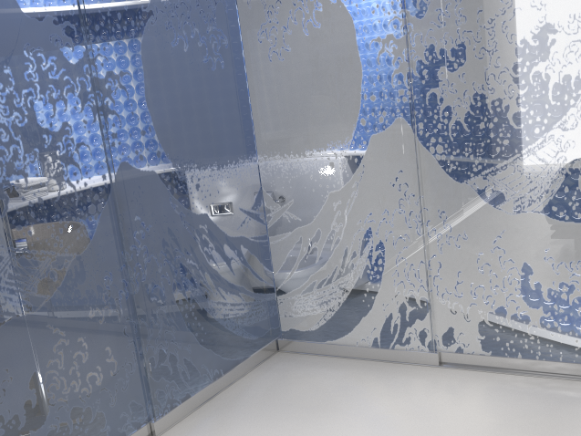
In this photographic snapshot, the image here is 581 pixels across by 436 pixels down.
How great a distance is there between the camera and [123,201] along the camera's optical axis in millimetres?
3389

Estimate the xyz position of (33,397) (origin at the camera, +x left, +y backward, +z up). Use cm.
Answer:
(97, -299, -67)

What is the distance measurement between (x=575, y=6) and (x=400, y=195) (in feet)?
3.60

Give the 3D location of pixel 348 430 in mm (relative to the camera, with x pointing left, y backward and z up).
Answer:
(-248, -3388, -900)

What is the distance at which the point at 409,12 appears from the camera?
11.9ft

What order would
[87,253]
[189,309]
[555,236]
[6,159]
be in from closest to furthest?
[6,159], [87,253], [555,236], [189,309]

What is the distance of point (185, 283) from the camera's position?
12.2 feet

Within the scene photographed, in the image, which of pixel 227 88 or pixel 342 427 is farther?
pixel 227 88

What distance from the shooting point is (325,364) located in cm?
414

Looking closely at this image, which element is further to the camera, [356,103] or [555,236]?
[356,103]

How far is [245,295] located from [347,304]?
53 cm

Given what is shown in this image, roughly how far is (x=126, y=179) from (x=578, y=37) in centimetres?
193

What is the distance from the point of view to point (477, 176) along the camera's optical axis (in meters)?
3.64

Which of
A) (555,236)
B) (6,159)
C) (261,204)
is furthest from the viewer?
(261,204)

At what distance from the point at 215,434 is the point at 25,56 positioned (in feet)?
5.72

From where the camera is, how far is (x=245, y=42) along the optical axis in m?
4.06

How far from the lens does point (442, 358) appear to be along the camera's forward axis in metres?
3.93

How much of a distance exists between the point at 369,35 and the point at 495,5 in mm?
574

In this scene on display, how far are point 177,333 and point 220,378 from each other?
0.42 m

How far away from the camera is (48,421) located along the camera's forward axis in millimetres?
3053

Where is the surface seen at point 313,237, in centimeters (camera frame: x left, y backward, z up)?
(-12, -413, -10)

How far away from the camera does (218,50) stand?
13.0 ft

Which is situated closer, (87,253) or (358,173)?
(87,253)
